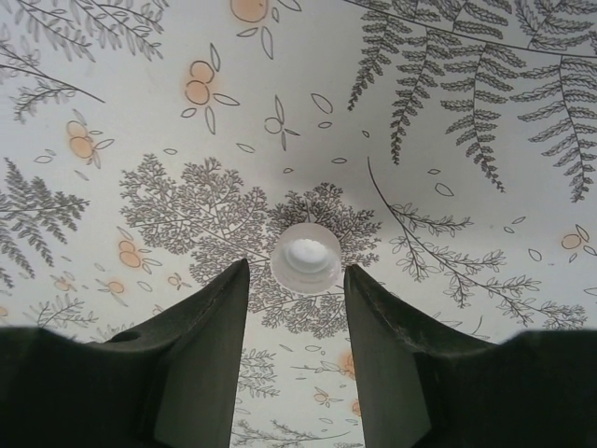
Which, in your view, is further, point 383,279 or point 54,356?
point 383,279

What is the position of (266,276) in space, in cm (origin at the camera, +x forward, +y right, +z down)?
(18.2, -1.7, 2.7)

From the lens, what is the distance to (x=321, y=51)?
0.420 feet

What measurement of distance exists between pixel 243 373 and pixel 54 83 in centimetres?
17.9

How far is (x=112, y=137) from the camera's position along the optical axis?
0.509 ft

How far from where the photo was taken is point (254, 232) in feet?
0.56

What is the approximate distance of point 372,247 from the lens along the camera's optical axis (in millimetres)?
166

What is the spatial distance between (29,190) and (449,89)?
0.19 meters

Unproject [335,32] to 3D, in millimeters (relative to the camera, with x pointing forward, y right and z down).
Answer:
(124, 12, -65)

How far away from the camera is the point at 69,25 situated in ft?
0.44

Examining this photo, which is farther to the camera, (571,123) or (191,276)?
(191,276)

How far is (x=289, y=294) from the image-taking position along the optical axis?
0.19 metres

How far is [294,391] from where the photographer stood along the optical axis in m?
0.23

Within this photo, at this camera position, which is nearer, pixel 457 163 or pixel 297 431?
pixel 457 163

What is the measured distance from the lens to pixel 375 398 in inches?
3.43

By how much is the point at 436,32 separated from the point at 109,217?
160 millimetres

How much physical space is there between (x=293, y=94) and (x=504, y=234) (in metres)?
0.10

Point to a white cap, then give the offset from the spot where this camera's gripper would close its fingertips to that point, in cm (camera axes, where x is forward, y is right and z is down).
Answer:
(306, 258), offset (1.8, 0.5, -0.3)
